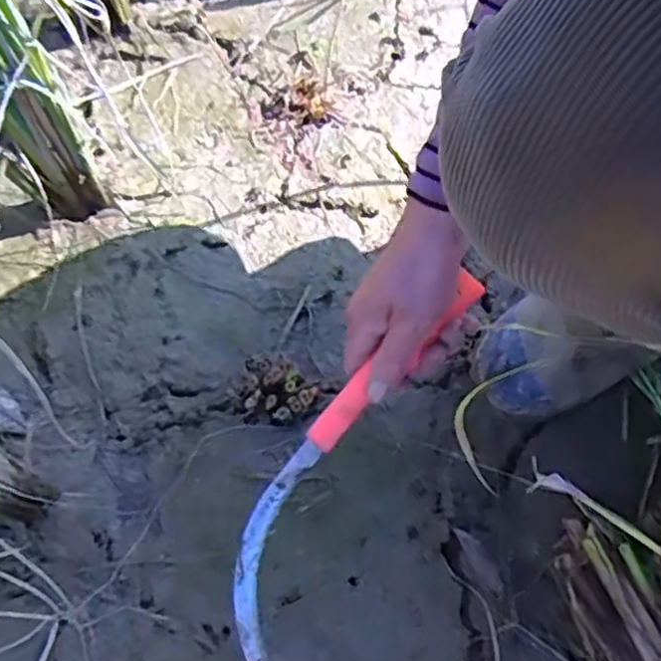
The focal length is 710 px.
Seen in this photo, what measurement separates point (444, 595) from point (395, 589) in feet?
0.12

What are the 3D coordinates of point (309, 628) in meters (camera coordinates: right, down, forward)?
(-0.014, 0.217, 0.536)

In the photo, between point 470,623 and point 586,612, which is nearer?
point 586,612

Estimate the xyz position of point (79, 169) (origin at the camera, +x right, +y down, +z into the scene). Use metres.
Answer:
(-0.225, -0.146, 0.648)

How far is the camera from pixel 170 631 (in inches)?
21.68

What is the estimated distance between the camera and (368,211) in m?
0.69

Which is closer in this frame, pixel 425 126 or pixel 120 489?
pixel 120 489

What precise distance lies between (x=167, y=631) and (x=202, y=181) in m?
0.41

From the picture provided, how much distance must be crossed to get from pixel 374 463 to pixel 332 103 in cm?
37.5

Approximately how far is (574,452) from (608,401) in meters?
0.05

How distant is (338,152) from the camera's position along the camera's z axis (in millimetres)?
716

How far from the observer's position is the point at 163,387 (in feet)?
2.09

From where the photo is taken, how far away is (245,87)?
2.520 feet

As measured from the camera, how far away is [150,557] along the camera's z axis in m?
0.57

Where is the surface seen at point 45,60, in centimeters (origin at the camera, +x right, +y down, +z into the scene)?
(-20.6, -19.7, 51.9)

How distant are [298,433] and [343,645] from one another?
0.16 meters

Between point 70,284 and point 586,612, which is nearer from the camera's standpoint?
point 586,612

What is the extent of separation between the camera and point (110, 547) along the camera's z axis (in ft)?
1.93

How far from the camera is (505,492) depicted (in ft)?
1.85

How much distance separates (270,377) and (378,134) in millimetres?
292

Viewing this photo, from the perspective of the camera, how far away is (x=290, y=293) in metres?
0.65

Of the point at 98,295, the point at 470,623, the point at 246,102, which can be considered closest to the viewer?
the point at 470,623

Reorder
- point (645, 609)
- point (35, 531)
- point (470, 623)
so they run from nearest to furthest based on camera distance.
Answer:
point (645, 609)
point (470, 623)
point (35, 531)
